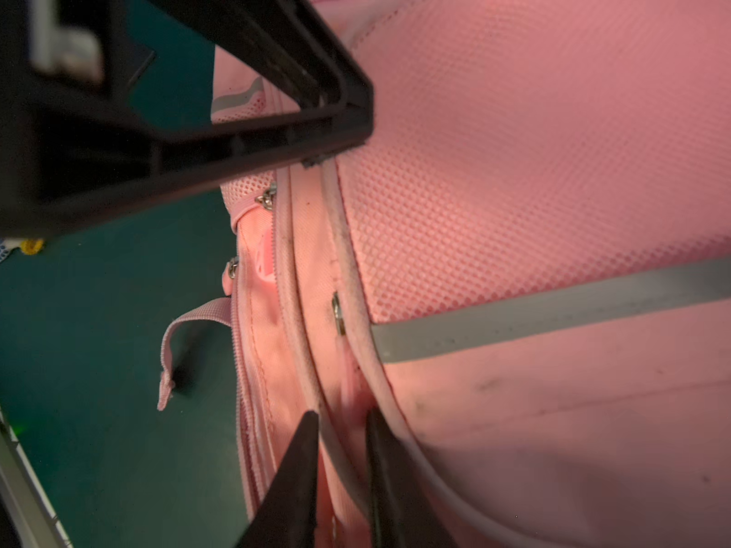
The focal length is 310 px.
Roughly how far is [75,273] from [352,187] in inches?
11.58

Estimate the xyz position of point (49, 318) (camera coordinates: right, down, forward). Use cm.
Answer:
(-26.8, 3.5, 23.5)

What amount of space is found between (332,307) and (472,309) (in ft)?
0.129

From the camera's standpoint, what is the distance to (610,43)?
0.094 meters

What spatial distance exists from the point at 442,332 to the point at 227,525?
6.66 inches

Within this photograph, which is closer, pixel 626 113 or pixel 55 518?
pixel 626 113

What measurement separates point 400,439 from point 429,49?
0.105 metres

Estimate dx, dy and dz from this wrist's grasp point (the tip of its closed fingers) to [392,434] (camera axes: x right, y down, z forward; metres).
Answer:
(0.011, -0.008, -0.009)

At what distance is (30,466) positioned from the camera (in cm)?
20.1

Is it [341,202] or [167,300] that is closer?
[341,202]

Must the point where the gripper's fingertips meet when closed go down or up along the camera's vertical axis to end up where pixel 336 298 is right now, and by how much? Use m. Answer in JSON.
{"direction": "up", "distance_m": 0.042}

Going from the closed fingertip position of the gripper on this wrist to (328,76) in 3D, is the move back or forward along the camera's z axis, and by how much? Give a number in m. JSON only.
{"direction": "back", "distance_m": 0.024}

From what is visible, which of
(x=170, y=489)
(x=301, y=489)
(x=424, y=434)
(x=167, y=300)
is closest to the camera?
(x=301, y=489)

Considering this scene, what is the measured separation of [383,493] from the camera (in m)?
0.071

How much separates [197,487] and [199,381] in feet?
0.182

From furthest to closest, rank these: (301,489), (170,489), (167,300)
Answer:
(167,300), (170,489), (301,489)

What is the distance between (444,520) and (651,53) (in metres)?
0.136

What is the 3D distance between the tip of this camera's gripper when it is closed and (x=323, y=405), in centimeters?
1.4

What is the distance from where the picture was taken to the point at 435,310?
0.287 ft

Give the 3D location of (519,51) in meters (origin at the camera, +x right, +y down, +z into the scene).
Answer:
(0.044, -0.060, 0.092)

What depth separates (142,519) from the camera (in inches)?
6.88

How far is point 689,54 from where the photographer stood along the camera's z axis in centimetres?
9.3

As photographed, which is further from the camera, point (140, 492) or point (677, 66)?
point (140, 492)

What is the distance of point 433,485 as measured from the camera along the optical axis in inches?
3.54

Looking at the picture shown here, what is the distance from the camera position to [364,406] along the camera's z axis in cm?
9.5

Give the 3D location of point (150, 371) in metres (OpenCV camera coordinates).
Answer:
(-0.150, 0.063, 0.201)

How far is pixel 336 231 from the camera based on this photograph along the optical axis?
0.089 m
